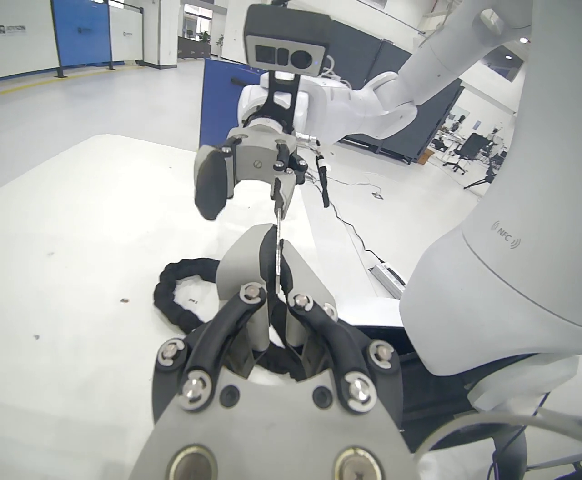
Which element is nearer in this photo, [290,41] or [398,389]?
[398,389]

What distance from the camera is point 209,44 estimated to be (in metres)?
5.25

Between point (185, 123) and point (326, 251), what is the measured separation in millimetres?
2320

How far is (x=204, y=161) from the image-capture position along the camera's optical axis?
0.17 metres

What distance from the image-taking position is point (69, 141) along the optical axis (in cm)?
163.5

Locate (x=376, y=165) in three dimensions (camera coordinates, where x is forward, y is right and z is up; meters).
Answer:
(3.544, 1.623, 1.284)

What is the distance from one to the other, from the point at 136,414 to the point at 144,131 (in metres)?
2.60

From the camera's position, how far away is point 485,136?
15.343ft

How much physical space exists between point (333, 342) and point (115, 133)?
2602 millimetres

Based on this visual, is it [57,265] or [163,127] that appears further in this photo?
[163,127]

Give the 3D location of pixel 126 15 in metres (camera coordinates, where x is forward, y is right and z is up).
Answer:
(3.406, -2.677, 4.027)

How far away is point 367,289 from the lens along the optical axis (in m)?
1.31

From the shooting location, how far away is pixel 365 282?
53.57 inches

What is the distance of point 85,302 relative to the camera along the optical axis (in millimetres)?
249

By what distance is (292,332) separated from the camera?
0.09 m

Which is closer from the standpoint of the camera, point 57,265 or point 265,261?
point 265,261

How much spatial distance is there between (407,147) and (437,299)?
4.74 meters
